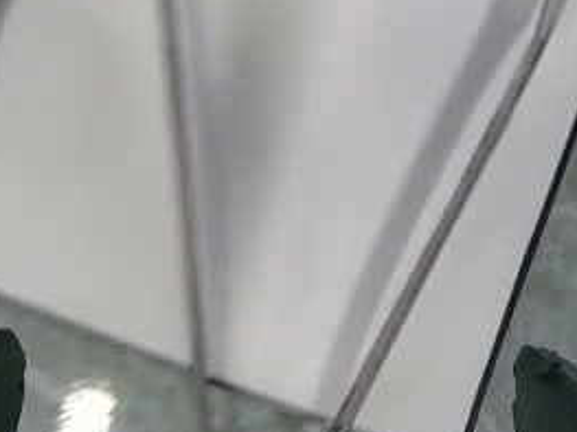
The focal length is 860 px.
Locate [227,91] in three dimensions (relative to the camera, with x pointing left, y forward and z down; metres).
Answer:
(0.022, 0.319, -0.046)

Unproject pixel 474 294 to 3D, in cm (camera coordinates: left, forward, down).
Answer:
(-6.8, 31.4, 2.9)

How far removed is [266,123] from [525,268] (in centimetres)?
11.0

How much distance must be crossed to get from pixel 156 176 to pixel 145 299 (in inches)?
1.75

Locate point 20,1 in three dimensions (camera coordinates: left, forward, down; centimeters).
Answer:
(9.6, 31.3, -7.7)

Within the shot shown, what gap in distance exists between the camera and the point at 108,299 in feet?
1.006

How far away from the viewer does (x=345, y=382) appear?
0.308 metres

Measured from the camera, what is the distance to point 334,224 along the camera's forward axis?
31.7 cm

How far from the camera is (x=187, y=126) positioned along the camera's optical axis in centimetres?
31.6

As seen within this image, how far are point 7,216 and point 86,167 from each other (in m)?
0.032

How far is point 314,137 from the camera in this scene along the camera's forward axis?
320 millimetres

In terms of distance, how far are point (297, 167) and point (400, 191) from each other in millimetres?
39

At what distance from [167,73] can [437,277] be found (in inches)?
4.87

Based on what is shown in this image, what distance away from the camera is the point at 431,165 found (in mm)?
321

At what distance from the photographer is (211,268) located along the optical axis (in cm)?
31.2

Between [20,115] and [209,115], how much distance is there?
6.7 centimetres

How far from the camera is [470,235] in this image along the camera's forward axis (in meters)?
0.317

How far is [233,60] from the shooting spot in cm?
32.0
